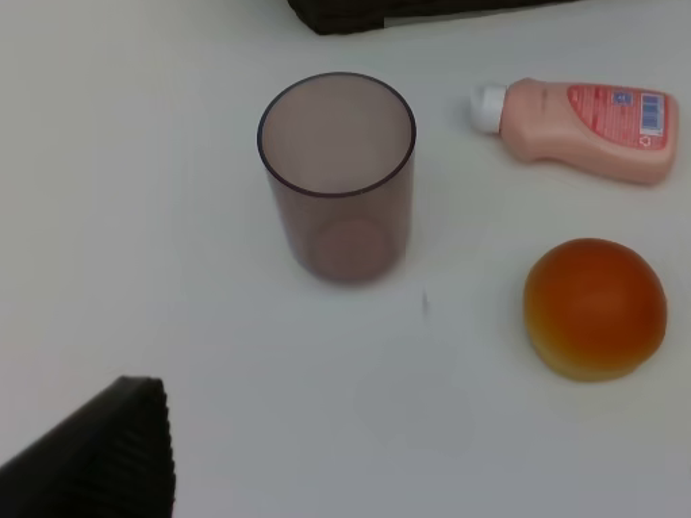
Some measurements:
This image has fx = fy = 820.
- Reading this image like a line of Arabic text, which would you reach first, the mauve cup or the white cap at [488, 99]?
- The white cap.
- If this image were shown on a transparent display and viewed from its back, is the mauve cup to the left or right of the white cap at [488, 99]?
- Right.
